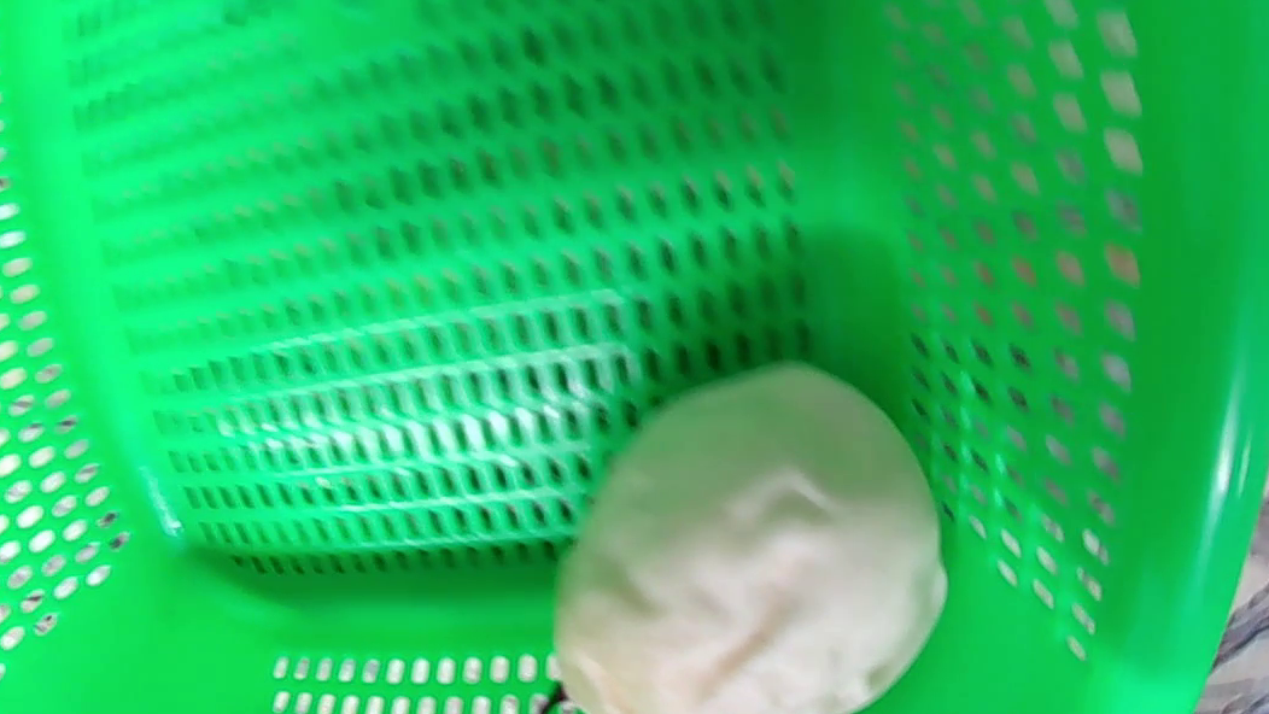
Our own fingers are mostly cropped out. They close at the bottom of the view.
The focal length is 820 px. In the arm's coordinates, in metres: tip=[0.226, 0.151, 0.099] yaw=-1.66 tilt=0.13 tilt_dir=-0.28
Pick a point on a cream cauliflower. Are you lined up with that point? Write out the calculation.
Cream cauliflower: pixel (756, 554)
Going straight down, the gripper lands at: (689, 526)
Gap right in the image ~ 0.010 m
Gap up in the image ~ -0.003 m
Image right, in the arm's axes = (cos(yaw), sin(yaw)) = (cos(-1.66), sin(-1.66)) = (-0.089, -0.996)
Image up, in the arm's axes = (-sin(yaw), cos(yaw)) = (0.996, -0.089)
Move = gap right * image right + gap up * image up = 0.010 * (-0.089, -0.996) + (-0.003) * (0.996, -0.089) = (-0.004, -0.010) m
New position = tip + move = (0.226, 0.151) + (-0.004, -0.010) = (0.222, 0.141) m
Distance to move = sqrt((-0.004)**2 + (-0.010)**2) = 0.011 m
Lined up (within 0.02 m)? 0.011 < 0.02, so yes
